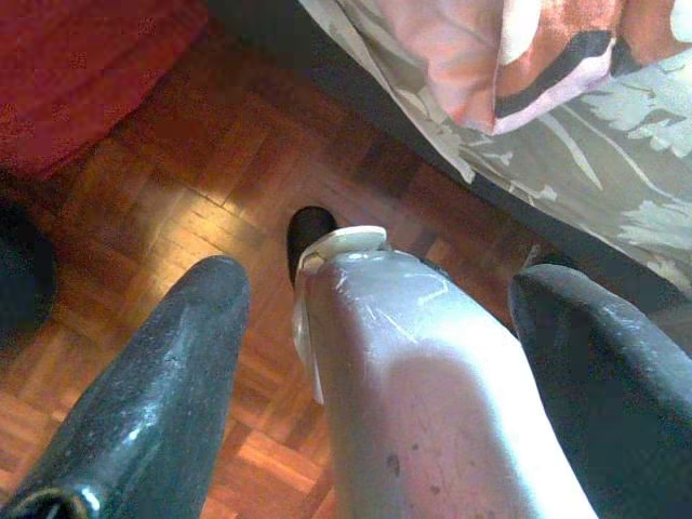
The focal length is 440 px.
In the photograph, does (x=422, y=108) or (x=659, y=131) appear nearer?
(x=659, y=131)

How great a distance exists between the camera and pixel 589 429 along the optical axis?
7.3cm

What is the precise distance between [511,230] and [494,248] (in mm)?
36

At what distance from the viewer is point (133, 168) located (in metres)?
0.584

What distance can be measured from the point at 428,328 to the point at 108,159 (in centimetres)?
58.3

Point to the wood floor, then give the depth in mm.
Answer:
(162, 204), 595 mm

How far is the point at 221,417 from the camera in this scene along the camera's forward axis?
0.076 meters

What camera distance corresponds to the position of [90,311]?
1.974ft

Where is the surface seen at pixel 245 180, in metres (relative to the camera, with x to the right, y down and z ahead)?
(-0.141, -0.111, 0.598)

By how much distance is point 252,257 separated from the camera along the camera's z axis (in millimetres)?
611

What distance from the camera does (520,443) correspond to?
10.1 centimetres

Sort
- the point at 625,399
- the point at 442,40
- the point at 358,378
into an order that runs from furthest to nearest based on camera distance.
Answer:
the point at 442,40, the point at 358,378, the point at 625,399

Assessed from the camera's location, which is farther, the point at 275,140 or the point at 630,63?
the point at 275,140

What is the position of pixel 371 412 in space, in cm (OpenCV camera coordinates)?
(0.7, 4.2, 12.0)

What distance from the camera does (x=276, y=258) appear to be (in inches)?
24.18

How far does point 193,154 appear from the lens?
1.930 feet

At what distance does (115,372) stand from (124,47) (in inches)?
20.14

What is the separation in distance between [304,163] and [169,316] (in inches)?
21.71
